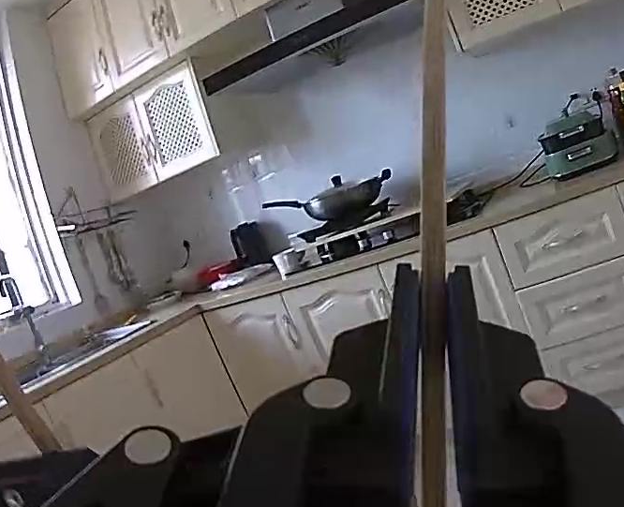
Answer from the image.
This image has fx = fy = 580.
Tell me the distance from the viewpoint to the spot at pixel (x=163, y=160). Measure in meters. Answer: approx. 2.381 meters
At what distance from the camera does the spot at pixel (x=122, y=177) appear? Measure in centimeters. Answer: approx. 251.6 centimeters
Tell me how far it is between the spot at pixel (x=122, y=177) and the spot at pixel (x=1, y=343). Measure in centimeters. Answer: approx. 94.9 centimeters
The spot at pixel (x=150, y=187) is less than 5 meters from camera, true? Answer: yes
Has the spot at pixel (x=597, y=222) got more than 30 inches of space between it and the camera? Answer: yes
